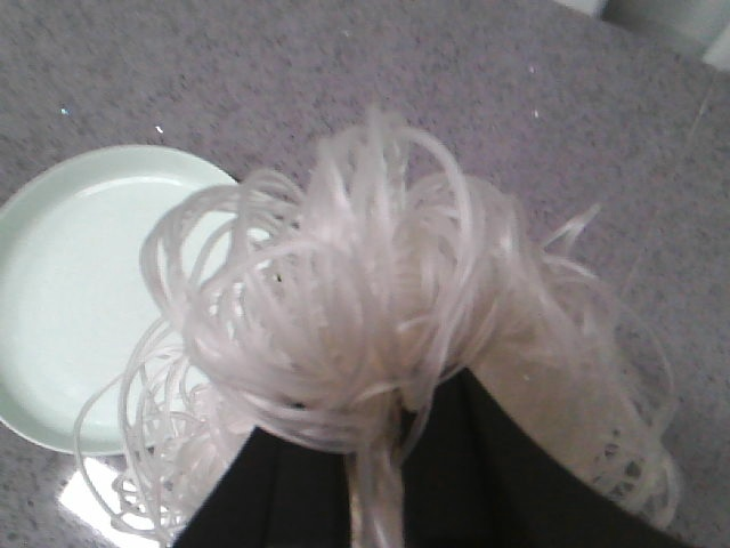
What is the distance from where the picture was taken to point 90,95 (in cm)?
40.4

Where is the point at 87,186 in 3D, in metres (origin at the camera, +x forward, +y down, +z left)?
(0.367, -0.048, 0.178)

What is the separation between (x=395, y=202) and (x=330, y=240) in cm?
1.9

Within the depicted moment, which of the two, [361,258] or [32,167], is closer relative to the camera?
[361,258]

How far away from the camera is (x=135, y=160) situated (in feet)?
1.20

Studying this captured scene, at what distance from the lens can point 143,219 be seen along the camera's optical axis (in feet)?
1.19

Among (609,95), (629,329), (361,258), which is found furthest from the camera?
(609,95)

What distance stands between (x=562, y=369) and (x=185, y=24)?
1.268 feet

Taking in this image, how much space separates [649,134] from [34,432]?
0.42m

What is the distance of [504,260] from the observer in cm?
13.7

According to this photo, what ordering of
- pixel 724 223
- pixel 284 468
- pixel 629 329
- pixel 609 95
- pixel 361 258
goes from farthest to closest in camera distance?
pixel 609 95
pixel 724 223
pixel 629 329
pixel 361 258
pixel 284 468

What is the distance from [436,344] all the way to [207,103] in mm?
347

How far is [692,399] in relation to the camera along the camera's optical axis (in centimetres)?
32.2

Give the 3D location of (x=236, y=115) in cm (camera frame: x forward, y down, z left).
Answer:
(39.7, -10.2, 8.8)

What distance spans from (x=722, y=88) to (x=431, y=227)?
15.29 inches

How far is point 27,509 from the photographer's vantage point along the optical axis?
12.01 inches

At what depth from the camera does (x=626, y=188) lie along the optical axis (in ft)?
1.22

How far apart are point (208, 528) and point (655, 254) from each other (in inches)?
13.90

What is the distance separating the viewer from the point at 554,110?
39.6cm

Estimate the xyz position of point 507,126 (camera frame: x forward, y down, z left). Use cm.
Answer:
(39.2, -9.4, -10.1)

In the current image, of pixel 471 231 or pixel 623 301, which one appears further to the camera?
pixel 623 301

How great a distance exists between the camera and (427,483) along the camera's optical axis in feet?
0.26

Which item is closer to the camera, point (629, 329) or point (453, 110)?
point (629, 329)
